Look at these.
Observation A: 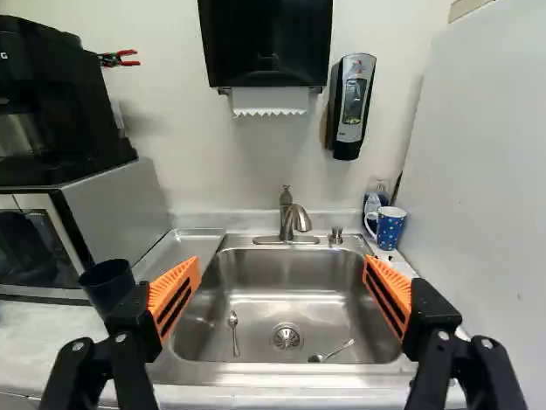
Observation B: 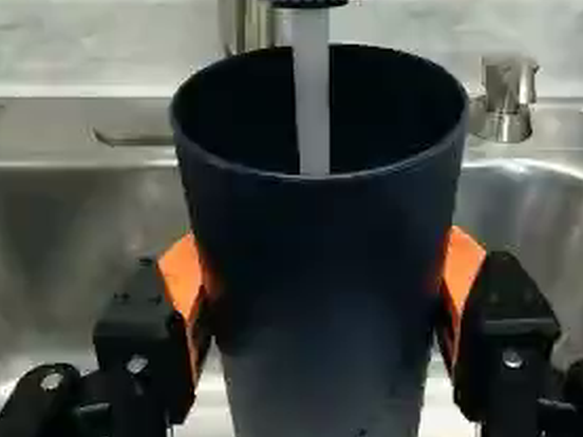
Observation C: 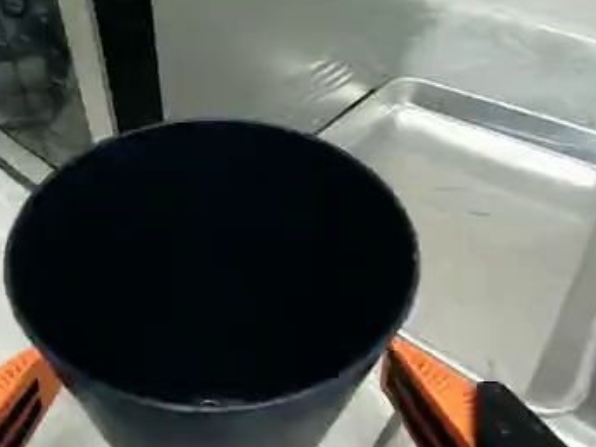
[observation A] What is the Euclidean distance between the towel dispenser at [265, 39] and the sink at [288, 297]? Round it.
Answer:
Roughly 31 inches in a straight line.
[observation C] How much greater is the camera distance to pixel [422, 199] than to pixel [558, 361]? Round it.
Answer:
Pixel [422, 199] is 5 inches farther back.
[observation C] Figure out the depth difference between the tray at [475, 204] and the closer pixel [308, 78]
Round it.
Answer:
The tray at [475, 204] sits 2 inches further back.
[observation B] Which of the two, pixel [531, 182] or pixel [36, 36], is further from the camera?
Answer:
Pixel [36, 36] sits farther back.
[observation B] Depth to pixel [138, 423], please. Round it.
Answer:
Close to 5 inches.
